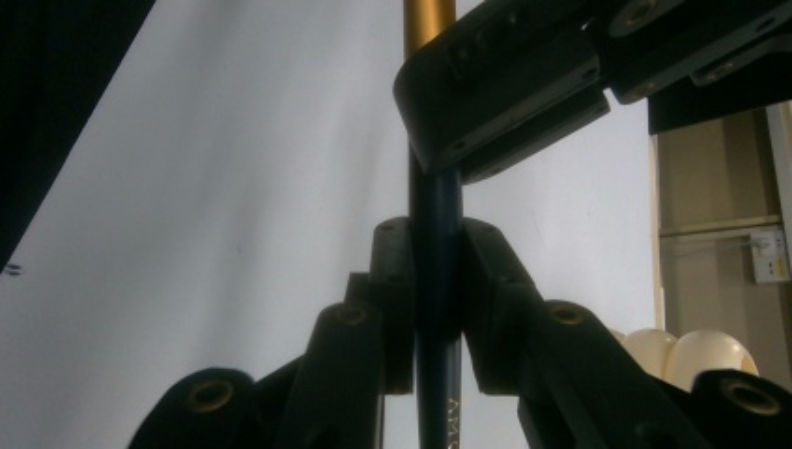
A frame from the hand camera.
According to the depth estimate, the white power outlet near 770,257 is 126.8cm from the camera.
